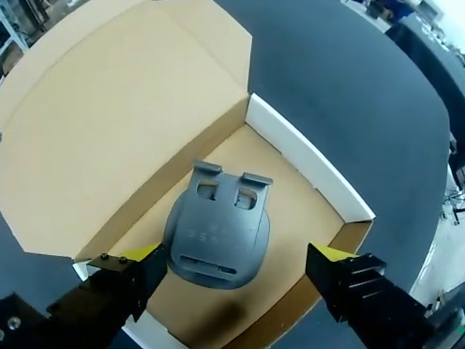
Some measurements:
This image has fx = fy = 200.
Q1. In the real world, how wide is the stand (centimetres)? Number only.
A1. 8.7

